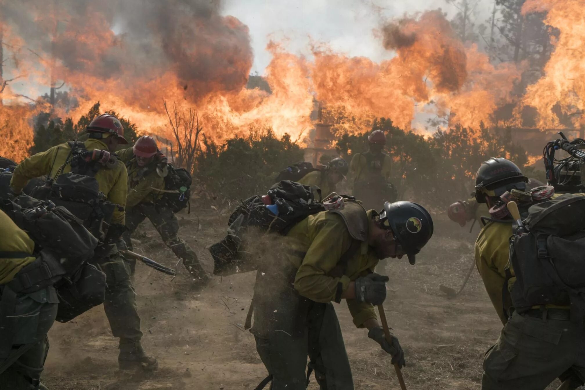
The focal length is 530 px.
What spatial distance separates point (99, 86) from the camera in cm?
1611

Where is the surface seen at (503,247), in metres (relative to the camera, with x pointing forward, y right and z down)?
(3.20, 1.28, 0.32)

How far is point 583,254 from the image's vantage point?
109 inches

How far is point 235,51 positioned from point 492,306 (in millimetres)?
11723

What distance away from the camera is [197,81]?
1593cm

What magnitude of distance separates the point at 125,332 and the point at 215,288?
2.82m

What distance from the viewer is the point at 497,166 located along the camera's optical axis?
3721mm

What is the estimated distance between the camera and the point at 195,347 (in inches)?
227

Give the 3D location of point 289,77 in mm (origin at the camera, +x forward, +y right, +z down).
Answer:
(18125, -95, -4043)

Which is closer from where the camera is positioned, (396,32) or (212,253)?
(212,253)

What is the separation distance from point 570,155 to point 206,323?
4.51 m

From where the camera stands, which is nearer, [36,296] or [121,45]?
[36,296]

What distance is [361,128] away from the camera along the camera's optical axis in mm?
17484

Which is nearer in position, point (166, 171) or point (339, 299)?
point (339, 299)

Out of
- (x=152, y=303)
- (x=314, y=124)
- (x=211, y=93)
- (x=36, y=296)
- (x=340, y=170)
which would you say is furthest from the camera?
(x=314, y=124)

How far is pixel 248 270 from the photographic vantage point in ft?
12.2

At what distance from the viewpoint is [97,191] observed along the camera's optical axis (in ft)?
15.4

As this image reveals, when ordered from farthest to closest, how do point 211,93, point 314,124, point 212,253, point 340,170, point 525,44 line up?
point 525,44, point 314,124, point 211,93, point 340,170, point 212,253

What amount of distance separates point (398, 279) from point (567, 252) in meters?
6.94

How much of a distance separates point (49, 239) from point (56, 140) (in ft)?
28.9

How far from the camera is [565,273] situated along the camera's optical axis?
280 centimetres

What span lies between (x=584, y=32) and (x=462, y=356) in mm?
17319

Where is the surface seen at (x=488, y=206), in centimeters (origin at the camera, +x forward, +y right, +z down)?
(389, 145, 8)
